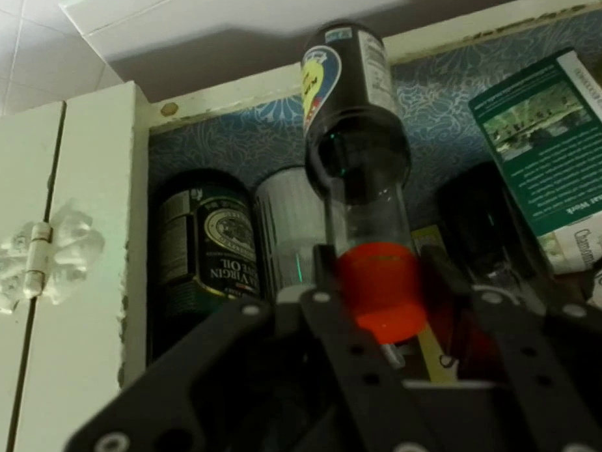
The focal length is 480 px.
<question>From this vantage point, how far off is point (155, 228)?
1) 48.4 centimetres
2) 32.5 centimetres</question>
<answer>2) 32.5 centimetres</answer>
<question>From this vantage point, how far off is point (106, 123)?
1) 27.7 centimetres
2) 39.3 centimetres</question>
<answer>1) 27.7 centimetres</answer>
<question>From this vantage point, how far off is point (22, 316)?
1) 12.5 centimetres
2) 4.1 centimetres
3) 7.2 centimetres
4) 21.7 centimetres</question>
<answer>4) 21.7 centimetres</answer>
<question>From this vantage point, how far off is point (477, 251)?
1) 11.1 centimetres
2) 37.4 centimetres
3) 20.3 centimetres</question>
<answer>2) 37.4 centimetres</answer>
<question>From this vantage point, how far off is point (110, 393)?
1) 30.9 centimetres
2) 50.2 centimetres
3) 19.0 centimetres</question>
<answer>3) 19.0 centimetres</answer>
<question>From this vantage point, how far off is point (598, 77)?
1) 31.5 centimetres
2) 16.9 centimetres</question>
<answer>1) 31.5 centimetres</answer>
